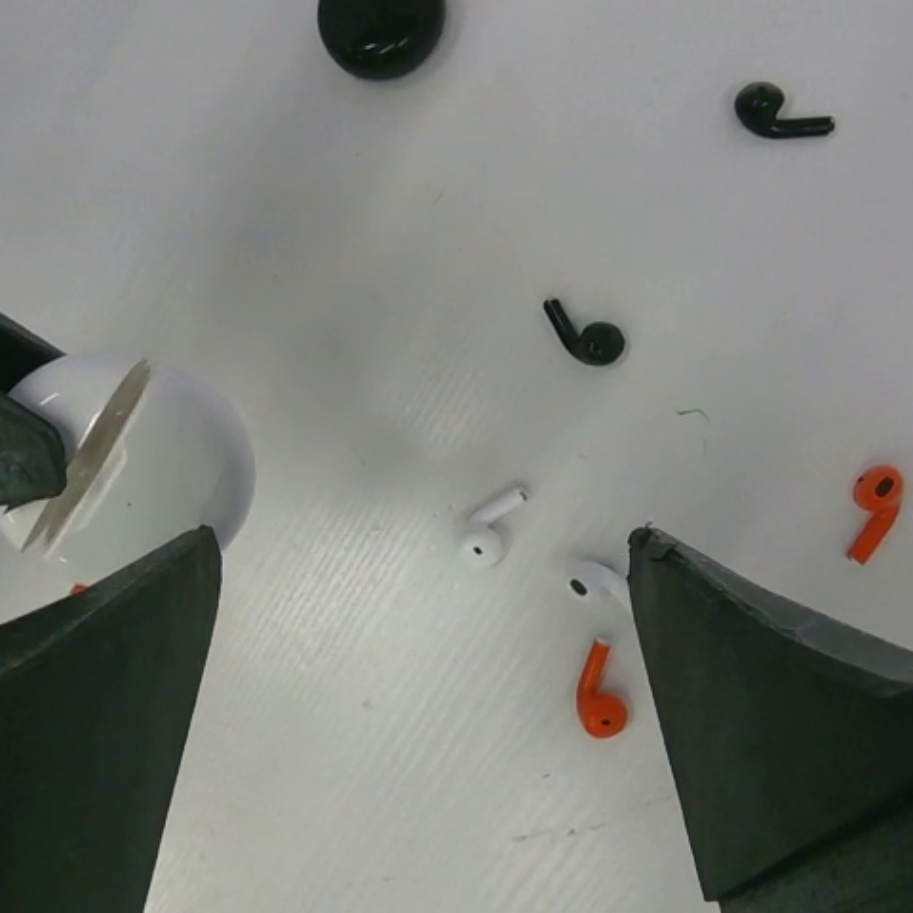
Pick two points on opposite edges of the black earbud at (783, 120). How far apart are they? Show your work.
Actual span ≈ 2.7 cm
Endpoints: (739, 95), (810, 136)
Apparent span = √((810 - 739)² + (136 - 95)²) = 82 px
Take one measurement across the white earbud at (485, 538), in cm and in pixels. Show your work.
Actual span ≈ 2.8 cm
Endpoints: (475, 566), (504, 493)
Apparent span = √((504 - 475)² + (566 - 493)²) = 79 px
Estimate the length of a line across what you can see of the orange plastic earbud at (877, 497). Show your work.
Actual span ≈ 2.8 cm
Endpoints: (872, 555), (880, 466)
Apparent span = √((880 - 872)² + (555 - 466)²) = 89 px
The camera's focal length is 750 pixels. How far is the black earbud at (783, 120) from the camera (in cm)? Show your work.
Depth = focal length · actual span / apparent span = 750 · 2.7 / 82 = 24.7 cm
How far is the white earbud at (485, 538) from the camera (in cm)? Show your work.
Depth = focal length · actual span / apparent span = 750 · 2.8 / 79 = 26.6 cm
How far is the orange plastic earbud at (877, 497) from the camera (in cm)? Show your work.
Depth = focal length · actual span / apparent span = 750 · 2.8 / 89 = 23.6 cm
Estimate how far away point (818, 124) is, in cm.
24.3
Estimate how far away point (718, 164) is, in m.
0.26
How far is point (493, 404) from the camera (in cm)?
27.2
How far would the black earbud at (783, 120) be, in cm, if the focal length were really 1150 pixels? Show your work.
Depth = focal length · actual span / apparent span = 1150 · 2.7 / 82 = 37.9 cm
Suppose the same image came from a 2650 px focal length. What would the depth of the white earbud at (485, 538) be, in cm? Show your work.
Depth = focal length · actual span / apparent span = 2650 · 2.8 / 79 = 93.9 cm
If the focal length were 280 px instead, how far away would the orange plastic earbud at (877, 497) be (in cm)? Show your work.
Depth = focal length · actual span / apparent span = 280 · 2.8 / 89 = 8.8 cm
